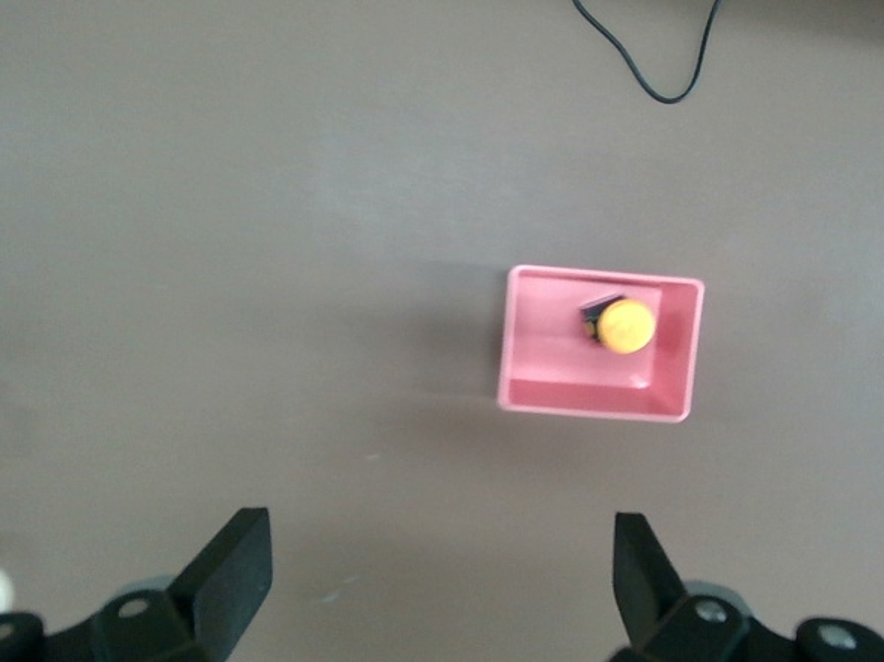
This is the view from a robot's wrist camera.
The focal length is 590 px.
Question: what move, relative to the hand itself, reaches the yellow button
A rough figure will do.
Answer: Estimate: 11 cm to the right, 2 cm up and 25 cm forward.

Question: Measure how far the pink box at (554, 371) is from the gripper's fingertips. A rough figure will do.
Answer: The fingertips are 35 cm from the pink box.

